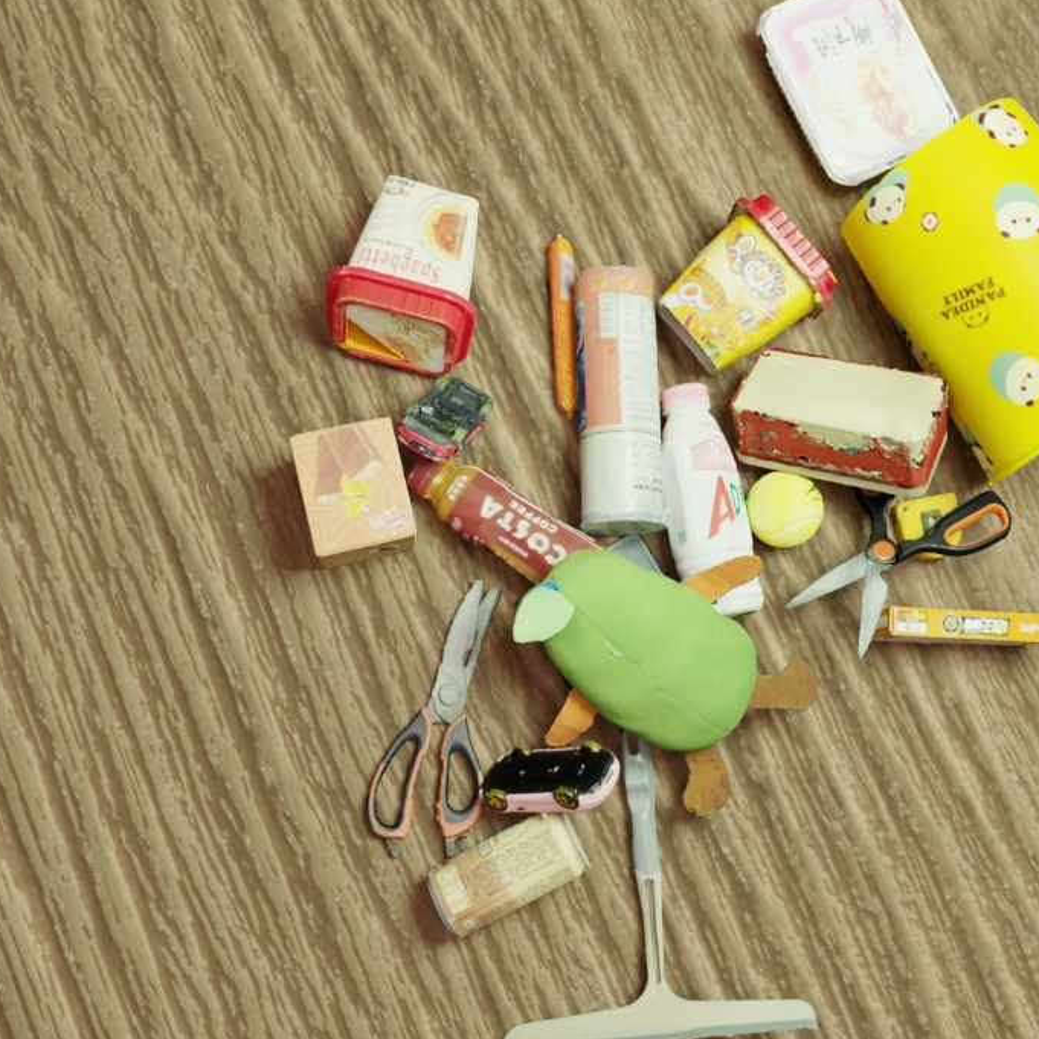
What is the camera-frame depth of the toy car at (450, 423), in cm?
111.0
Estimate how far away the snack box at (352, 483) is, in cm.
109.4
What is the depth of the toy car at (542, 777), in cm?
108.6
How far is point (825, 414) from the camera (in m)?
1.109
